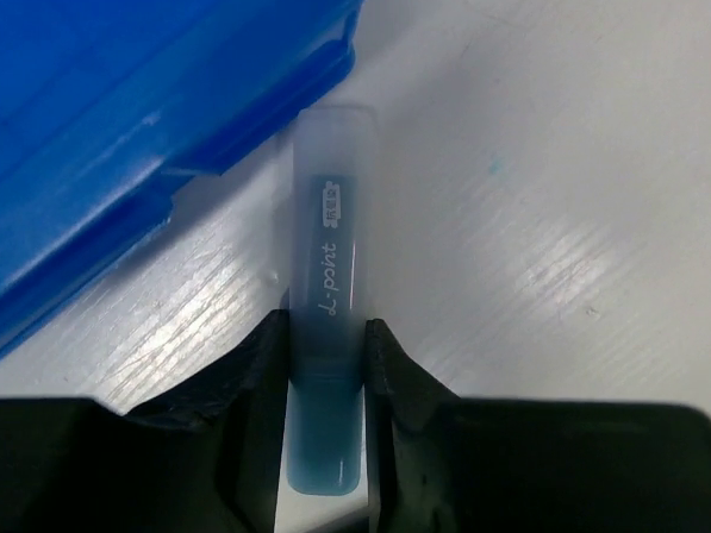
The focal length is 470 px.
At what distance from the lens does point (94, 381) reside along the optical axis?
0.151 metres

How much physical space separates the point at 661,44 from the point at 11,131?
202 millimetres

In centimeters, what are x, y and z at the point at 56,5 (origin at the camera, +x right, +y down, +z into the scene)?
(-8.5, -7.4, 13.1)

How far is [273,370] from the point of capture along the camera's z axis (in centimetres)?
10.6

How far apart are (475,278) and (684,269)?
7.4cm

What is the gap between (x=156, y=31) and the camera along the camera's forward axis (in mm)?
134

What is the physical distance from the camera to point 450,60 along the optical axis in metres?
0.145

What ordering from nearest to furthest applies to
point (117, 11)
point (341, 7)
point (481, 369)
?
1. point (341, 7)
2. point (117, 11)
3. point (481, 369)

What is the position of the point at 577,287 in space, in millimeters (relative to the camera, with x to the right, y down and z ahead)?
(75, 7, 160)

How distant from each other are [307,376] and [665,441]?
0.111 m

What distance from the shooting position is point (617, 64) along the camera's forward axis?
0.149 metres

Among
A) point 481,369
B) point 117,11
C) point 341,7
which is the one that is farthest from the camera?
point 481,369

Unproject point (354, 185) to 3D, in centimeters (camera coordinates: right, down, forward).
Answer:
(0.0, -2.4, 13.6)

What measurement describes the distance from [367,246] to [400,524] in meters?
0.088

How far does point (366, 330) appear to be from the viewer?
0.137m

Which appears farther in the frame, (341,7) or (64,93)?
(64,93)

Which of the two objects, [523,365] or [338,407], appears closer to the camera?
[338,407]

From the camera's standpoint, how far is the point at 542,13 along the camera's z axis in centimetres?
14.5

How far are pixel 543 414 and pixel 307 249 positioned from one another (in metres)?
0.106

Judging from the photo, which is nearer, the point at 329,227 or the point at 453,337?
the point at 329,227

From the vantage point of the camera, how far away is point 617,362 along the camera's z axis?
0.165 meters

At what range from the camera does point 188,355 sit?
152 millimetres

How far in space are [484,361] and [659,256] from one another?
7.0cm
